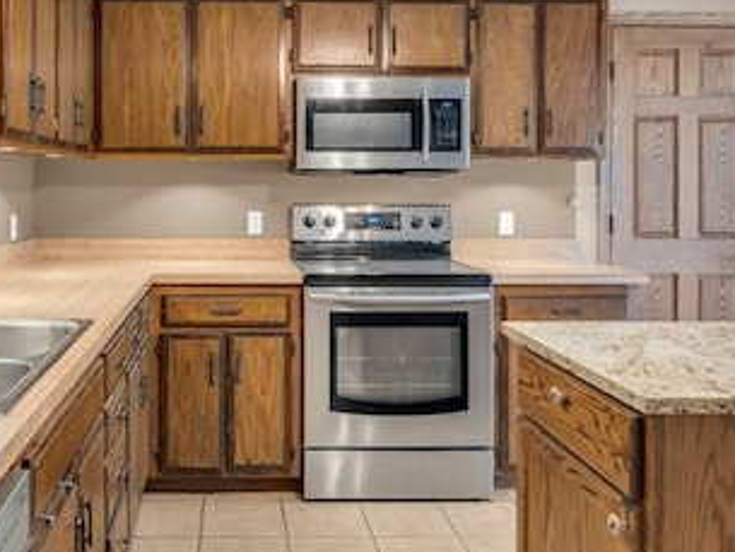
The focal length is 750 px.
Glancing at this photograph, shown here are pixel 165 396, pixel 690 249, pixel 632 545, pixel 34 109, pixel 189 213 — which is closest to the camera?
pixel 632 545

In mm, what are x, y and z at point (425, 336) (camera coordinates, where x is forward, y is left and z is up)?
(3273, -219, -240)

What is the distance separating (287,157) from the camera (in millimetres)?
3519

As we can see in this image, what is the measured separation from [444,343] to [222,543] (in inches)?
47.0

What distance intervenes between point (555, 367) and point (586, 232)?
2.49 meters

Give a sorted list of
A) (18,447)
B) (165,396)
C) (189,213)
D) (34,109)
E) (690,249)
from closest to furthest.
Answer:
(18,447)
(34,109)
(165,396)
(189,213)
(690,249)

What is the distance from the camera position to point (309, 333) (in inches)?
126

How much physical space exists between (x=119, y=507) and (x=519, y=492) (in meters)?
1.16

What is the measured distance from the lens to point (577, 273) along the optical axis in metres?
3.51

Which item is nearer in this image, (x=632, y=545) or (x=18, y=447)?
(x=18, y=447)

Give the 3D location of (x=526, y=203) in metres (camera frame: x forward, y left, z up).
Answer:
(4.02, -0.78, 0.38)

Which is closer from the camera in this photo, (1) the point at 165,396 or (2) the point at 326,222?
(1) the point at 165,396

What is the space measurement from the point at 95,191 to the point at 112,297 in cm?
141

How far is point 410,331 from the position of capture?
326cm

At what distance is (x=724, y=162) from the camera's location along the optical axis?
172 inches

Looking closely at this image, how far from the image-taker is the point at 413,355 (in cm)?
328

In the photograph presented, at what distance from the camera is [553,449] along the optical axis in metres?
1.95

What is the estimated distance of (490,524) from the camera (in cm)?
319

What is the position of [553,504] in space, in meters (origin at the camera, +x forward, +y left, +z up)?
(1.97, -0.42, -0.53)

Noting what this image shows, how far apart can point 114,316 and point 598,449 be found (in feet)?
4.18

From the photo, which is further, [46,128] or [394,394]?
[394,394]

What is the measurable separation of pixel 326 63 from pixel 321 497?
1930mm

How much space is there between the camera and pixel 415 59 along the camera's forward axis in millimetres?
3563
